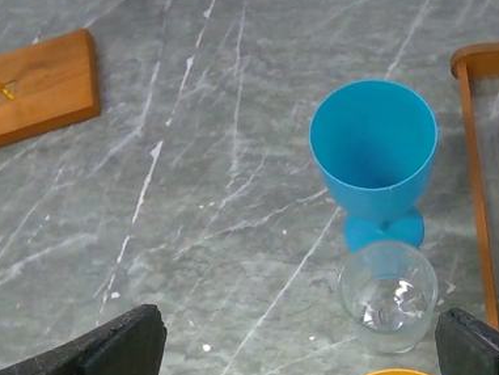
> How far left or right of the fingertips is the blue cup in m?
0.044 m right
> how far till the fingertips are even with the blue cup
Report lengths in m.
Approx. 0.234 m
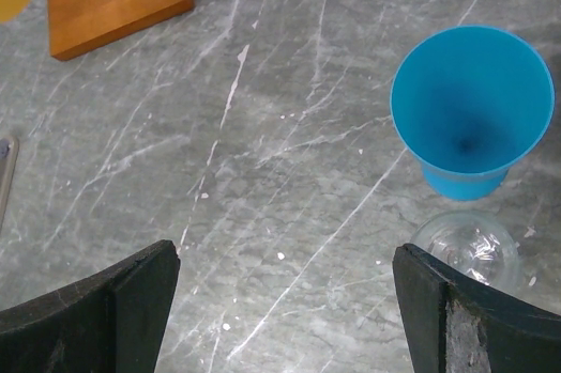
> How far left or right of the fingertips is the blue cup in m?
0.121 m right
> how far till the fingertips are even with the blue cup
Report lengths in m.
Approx. 0.158 m
